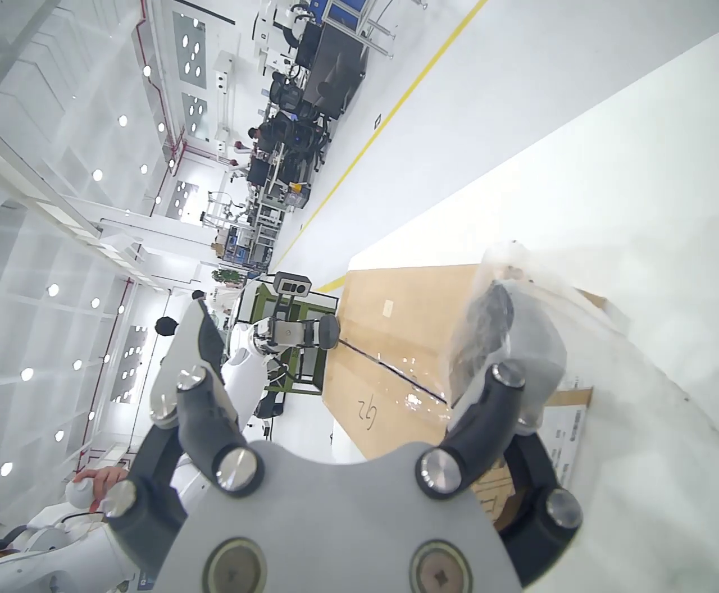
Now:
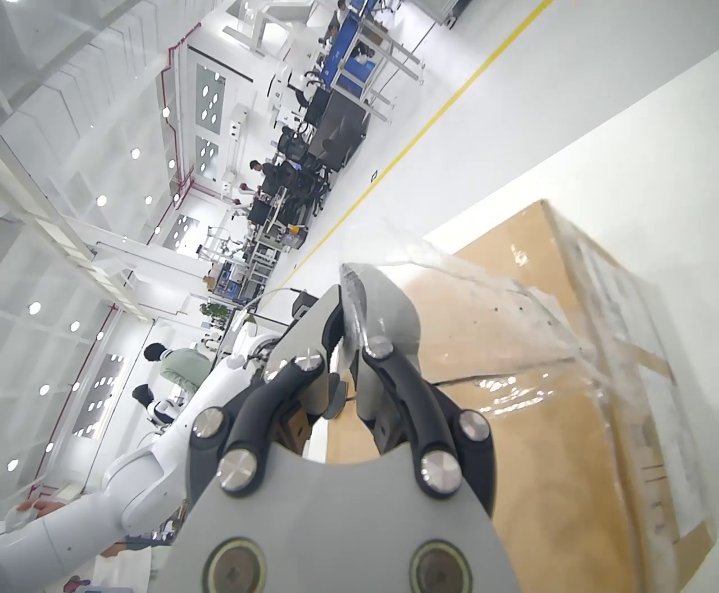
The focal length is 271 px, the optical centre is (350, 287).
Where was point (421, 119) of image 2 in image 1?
[427, 50]
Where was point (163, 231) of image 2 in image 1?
[164, 200]
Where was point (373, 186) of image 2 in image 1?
[376, 133]
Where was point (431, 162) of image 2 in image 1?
[441, 101]
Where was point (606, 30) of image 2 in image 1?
out of view
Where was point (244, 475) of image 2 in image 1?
on the gripper
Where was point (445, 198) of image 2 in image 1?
[457, 143]
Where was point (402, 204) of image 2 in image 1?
[410, 152]
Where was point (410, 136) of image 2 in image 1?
[415, 72]
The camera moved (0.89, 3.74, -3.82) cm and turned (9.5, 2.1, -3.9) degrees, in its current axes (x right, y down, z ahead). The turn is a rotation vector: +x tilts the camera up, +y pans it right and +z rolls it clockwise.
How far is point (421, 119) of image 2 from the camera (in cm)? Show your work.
Same point in image 1: (427, 50)
Lens distortion: too large to triangulate
Estimated depth ~ 227.3 cm
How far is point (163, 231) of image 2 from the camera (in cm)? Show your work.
Same point in image 1: (164, 200)
Lens distortion: small
Without the rotation = (164, 200) rotated by (-9.5, -2.1, 3.9) degrees = (162, 234)
Shift in y = 234 - 231 = 3 px, too small to triangulate
Estimated depth ~ 559.1 cm
